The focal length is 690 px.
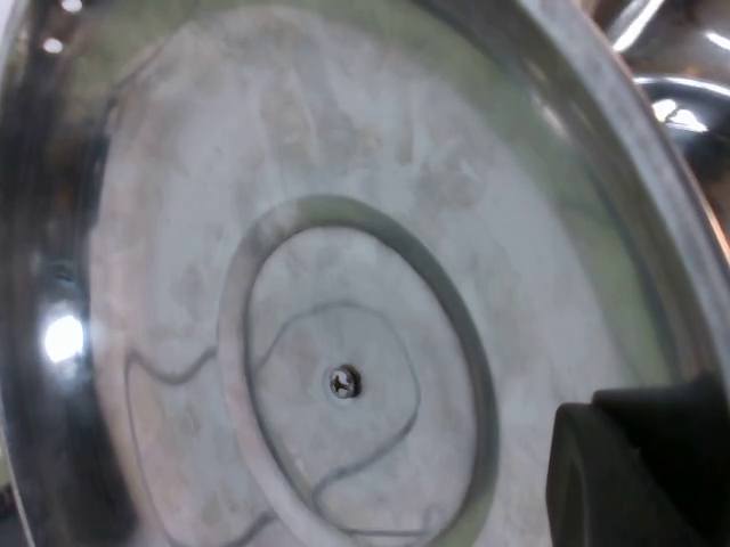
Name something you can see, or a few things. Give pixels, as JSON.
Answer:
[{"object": "hollow underside", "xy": [342, 285]}]

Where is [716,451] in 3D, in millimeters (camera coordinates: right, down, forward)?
(49, 23, 95)

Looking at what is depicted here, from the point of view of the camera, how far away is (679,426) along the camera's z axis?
0.105 metres

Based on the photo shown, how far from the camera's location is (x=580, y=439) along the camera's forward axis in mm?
97

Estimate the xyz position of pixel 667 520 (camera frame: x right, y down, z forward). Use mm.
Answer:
(34, 27, 77)

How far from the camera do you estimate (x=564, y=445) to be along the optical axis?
104 millimetres

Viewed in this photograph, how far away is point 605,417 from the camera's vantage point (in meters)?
0.105

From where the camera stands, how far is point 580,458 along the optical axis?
92mm

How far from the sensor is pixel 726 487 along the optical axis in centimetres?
9.3

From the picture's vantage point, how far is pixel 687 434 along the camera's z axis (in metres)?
0.102

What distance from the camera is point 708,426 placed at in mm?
101

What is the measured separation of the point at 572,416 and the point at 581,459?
14 millimetres
